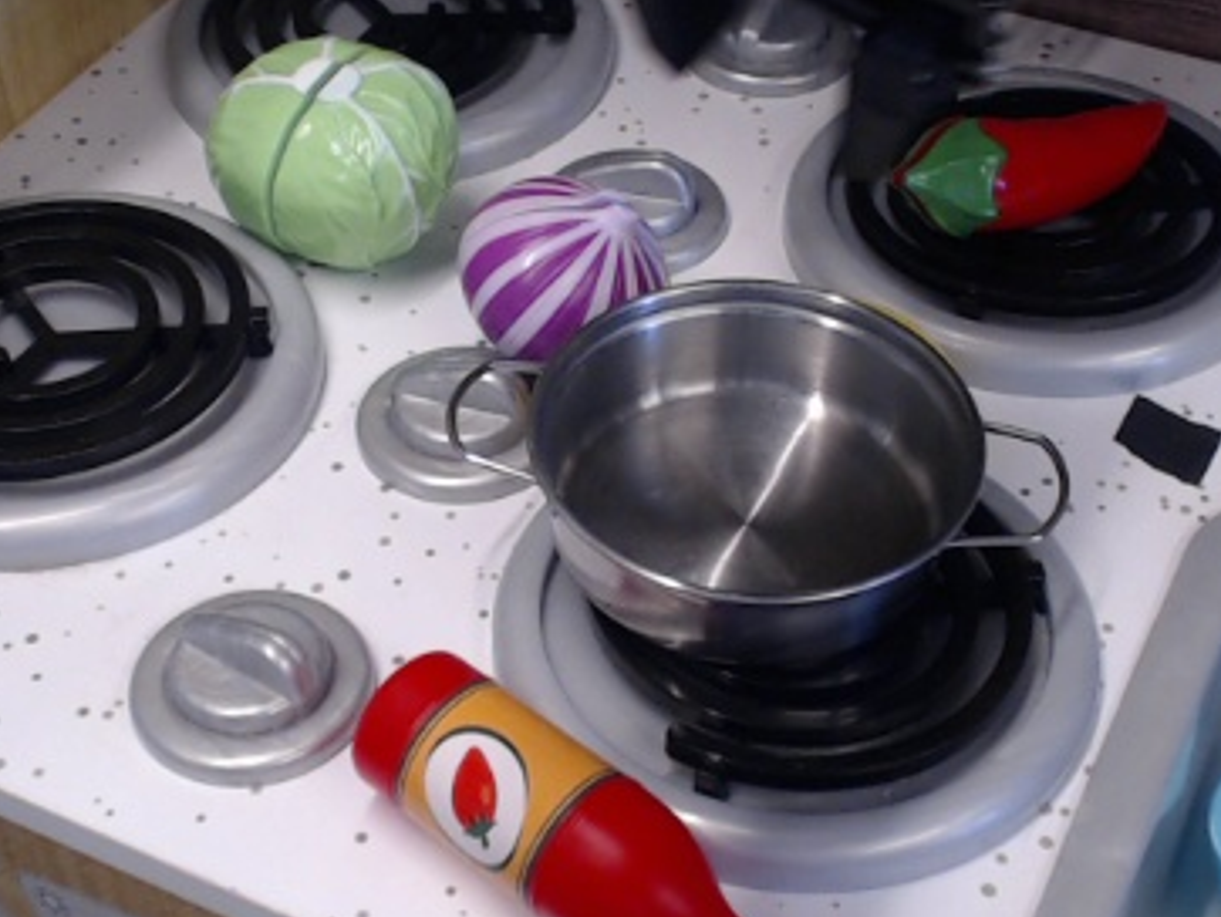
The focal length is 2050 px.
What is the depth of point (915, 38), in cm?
41.1
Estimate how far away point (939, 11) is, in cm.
40.9
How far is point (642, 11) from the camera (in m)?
0.461
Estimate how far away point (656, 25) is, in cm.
46.2
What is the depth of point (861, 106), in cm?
43.1
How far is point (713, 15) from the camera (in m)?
0.477
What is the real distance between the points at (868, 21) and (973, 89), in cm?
2.5
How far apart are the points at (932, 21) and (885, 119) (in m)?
0.026
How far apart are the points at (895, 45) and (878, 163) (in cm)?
4.1
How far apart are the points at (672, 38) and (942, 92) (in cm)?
6.3
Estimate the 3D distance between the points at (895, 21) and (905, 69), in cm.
1.0
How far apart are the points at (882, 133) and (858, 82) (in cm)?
1.4
